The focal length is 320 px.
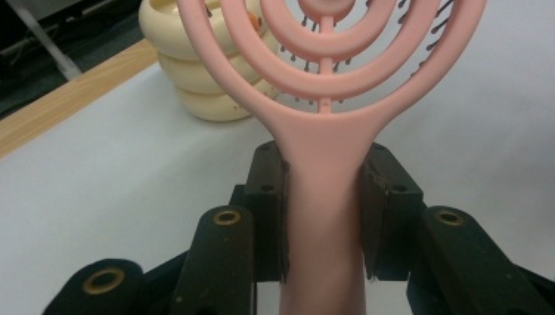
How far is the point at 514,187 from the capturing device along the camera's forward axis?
0.21m

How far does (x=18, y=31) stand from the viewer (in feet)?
4.28

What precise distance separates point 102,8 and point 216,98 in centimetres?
188.6

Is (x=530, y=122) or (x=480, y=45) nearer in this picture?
(x=530, y=122)

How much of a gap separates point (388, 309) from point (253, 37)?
6.74 inches

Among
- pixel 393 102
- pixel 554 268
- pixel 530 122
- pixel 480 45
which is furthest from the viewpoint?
pixel 480 45

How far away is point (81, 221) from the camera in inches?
9.74

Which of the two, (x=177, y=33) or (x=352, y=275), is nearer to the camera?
(x=352, y=275)

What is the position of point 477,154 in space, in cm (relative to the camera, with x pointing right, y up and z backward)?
(14.8, 0.2, -23.1)

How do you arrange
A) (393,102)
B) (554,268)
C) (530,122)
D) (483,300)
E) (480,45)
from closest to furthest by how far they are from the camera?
1. (483,300)
2. (393,102)
3. (554,268)
4. (530,122)
5. (480,45)

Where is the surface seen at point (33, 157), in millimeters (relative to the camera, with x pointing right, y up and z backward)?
(-224, 0, -298)

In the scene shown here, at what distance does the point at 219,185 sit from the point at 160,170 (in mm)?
56

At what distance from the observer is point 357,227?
7.7 cm

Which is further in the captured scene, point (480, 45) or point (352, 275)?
point (480, 45)

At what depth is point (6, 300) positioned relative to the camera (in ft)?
0.71

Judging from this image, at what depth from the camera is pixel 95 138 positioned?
301mm

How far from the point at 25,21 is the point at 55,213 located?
1429 millimetres

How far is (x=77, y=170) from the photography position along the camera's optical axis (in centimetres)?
27.9

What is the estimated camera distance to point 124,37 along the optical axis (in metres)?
1.56

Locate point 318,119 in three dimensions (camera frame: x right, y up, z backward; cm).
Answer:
(0.9, 0.9, -7.4)

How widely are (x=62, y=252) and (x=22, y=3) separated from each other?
1489 mm

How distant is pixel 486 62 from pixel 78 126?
1.283ft

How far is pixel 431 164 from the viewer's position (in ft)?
0.76
